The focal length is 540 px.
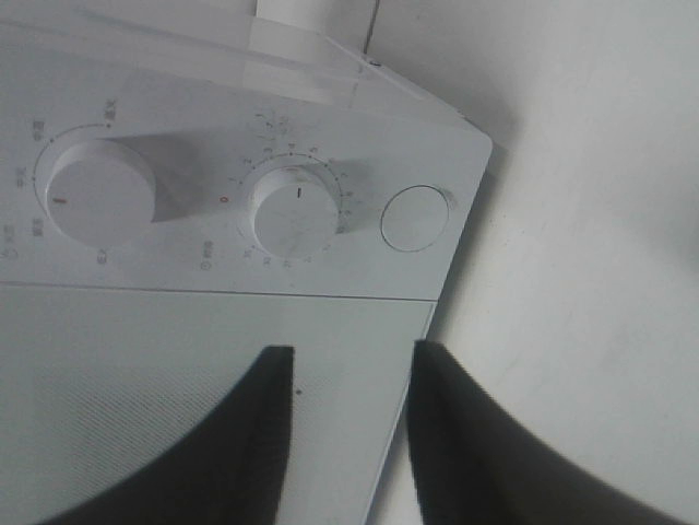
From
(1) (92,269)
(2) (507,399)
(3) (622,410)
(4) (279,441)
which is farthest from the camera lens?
(2) (507,399)

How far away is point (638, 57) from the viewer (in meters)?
0.207

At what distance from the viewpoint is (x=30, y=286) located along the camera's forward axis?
0.226m

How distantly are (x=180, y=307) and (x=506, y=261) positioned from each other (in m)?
0.157

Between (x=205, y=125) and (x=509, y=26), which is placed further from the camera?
(x=509, y=26)

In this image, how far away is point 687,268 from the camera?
18.0cm

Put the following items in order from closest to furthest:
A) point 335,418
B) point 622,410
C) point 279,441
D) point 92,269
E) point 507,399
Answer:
point 279,441 → point 622,410 → point 92,269 → point 507,399 → point 335,418

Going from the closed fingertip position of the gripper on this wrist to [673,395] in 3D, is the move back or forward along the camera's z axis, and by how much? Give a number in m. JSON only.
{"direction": "forward", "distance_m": 0.060}

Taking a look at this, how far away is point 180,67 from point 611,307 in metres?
0.192

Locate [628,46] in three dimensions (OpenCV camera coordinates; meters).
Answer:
(0.107, -0.075, 0.212)

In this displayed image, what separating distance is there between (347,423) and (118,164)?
0.197 metres

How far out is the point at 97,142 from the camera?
0.206 metres

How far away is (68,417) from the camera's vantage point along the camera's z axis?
259 millimetres

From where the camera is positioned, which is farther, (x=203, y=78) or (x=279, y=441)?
(x=203, y=78)

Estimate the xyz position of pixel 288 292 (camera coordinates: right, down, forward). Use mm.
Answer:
(-29, 25, 263)

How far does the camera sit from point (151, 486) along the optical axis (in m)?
0.067

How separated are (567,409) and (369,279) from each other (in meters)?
0.105

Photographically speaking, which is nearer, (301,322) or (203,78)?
(203,78)

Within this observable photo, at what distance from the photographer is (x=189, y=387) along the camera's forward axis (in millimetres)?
273

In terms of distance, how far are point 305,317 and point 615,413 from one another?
0.464 feet

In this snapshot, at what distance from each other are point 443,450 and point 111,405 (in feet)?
0.725

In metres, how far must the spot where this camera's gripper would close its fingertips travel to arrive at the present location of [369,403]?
0.204

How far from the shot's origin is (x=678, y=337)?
0.592 ft

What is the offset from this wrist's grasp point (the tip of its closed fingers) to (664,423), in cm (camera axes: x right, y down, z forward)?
(10.4, 2.9, 6.3)

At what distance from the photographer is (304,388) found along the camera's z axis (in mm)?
296

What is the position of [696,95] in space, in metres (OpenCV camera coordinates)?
(0.115, -0.048, 0.183)

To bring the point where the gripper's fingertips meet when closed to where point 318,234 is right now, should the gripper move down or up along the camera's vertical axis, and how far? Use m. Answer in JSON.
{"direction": "up", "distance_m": 0.034}
